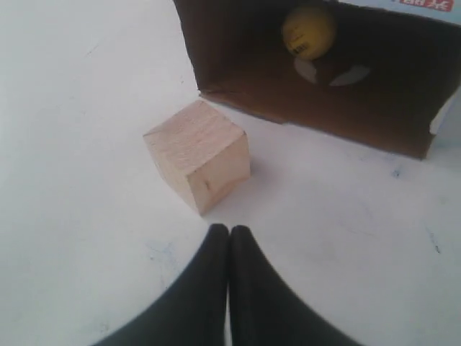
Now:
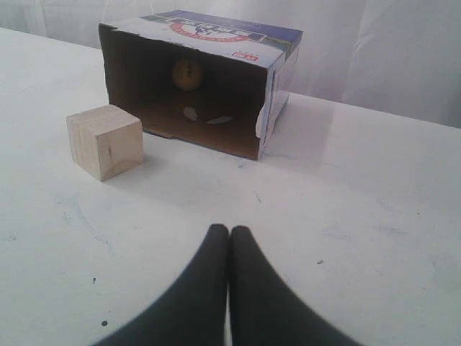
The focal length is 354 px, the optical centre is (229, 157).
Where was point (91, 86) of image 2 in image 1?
[168, 32]
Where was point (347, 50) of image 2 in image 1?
out of view
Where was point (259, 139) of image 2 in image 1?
[434, 135]
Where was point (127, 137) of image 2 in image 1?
[227, 160]
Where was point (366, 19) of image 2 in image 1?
out of view
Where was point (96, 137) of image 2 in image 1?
[187, 176]
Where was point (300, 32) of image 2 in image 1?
out of view
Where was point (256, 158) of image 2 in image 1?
[422, 157]
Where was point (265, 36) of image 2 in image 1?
out of view
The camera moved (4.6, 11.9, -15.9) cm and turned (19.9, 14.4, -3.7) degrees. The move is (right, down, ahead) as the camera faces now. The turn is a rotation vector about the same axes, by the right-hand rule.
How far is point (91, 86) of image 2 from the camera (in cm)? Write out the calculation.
In image 1: (168, 32)
Lens distortion: small
Corrected for the turn = (168, 32) rotated by (-19.9, -14.4, 3.7) degrees = (81, 149)
Disparity in y = 149 - 86 = 63 px
Pixels from centre = 149 - 157 = -8 px
Depth = (focal length * move down - pixels from centre * move ahead) / disparity = (354 * 11.9 - (-8) * (-15.9)) / 63 = (4212.6 - 127.2) / 63 = 4085.4 / 63 = 64.8 cm
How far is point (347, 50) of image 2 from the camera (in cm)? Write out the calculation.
In image 1: out of view, so can't triangulate
Depth by eye ≈ 71.5 cm
